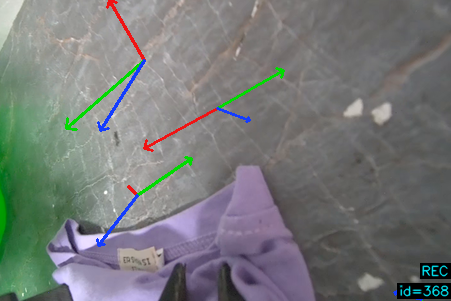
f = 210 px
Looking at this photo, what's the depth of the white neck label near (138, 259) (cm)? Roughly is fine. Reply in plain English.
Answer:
Maybe 13 cm.
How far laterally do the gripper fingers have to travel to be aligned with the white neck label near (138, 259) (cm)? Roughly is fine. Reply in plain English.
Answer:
For the white neck label near (138, 259): 4 cm to the left.
